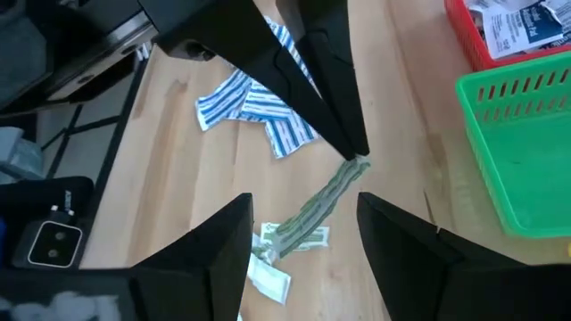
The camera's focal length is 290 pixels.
the point at <291, 100> distance from lens:
0.101m
the point at <182, 186> distance to camera:
0.321m
the point at <392, 308> range from camera:
0.083m
greater camera distance (the point at <237, 167>, the point at <277, 259>):
the point at <237, 167>
farther from viewpoint the point at <44, 78> vs the point at <506, 209>:
the point at <506, 209>
